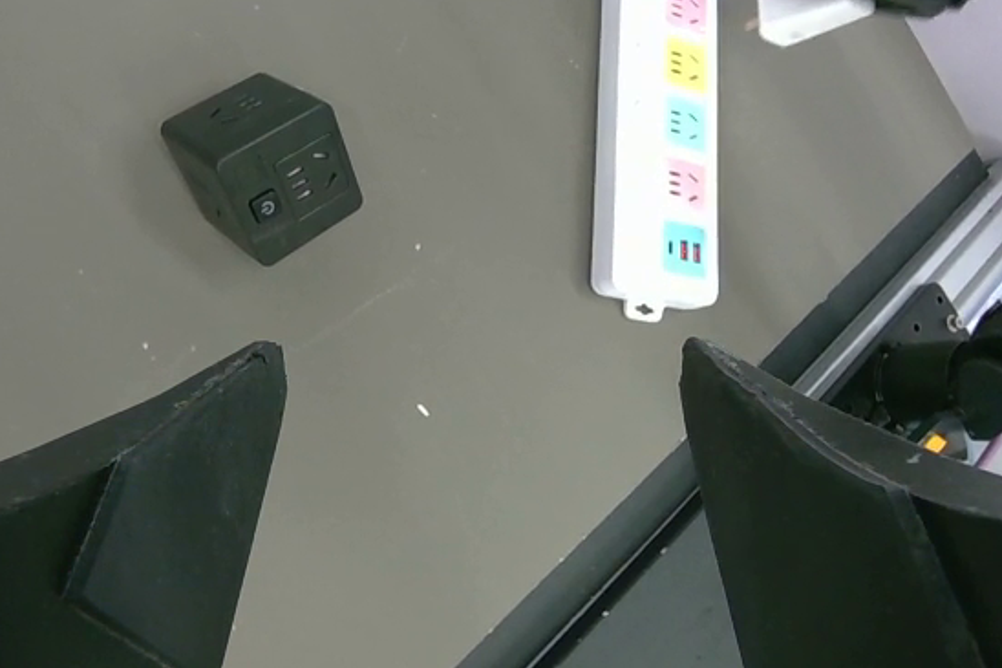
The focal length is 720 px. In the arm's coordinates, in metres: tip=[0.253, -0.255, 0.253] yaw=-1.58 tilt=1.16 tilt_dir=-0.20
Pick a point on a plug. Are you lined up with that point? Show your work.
Plug: pixel (260, 156)
Spot straight below the gripper: (297, 410)
Offset right in the picture: about -0.035 m
Offset up in the picture: about 0.100 m
Picture right, in the arm's axes = (cos(yaw), sin(yaw)) = (cos(-1.58), sin(-1.58)) = (-0.009, -1.000)
Picture up, in the arm's axes = (-sin(yaw), cos(yaw)) = (1.000, -0.009)
Move = offset right * picture right + offset up * picture up = -0.035 * (-0.009, -1.000) + 0.100 * (1.000, -0.009) = (0.100, 0.034) m
Goal = tip + move = (0.253, -0.255) + (0.100, 0.034) = (0.353, -0.221) m
Length of the move = sqrt(0.100^2 + 0.034^2) = 0.106 m
Lined up (within 0.02 m)? 0.106 >= 0.02, so no
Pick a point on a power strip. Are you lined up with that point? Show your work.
Power strip: pixel (655, 227)
Spot straight below the gripper: (297, 410)
Offset right in the picture: about 0.202 m
Offset up in the picture: about 0.112 m
Picture right, in the arm's axes = (cos(yaw), sin(yaw)) = (cos(-1.58), sin(-1.58)) = (-0.009, -1.000)
Picture up, in the arm's axes = (-sin(yaw), cos(yaw)) = (1.000, -0.009)
Move = offset right * picture right + offset up * picture up = 0.202 * (-0.009, -1.000) + 0.112 * (1.000, -0.009) = (0.110, -0.203) m
Goal = tip + move = (0.253, -0.255) + (0.110, -0.203) = (0.363, -0.458) m
Length of the move = sqrt(0.110^2 + (-0.203)^2) = 0.231 m
Lined up (within 0.02 m)? 0.231 >= 0.02, so no
